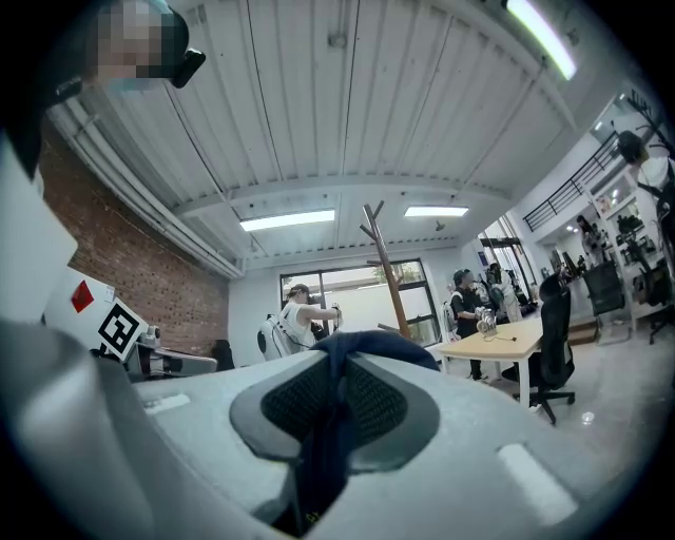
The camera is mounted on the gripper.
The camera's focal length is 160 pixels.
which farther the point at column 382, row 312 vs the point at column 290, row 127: the point at column 382, row 312
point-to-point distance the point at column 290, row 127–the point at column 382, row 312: 3.55 m
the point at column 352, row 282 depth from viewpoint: 3.65 m
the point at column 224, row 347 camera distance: 2.30 m
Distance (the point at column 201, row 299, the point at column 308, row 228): 2.24 m
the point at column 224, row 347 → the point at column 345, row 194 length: 3.22 m
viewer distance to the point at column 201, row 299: 2.21 m
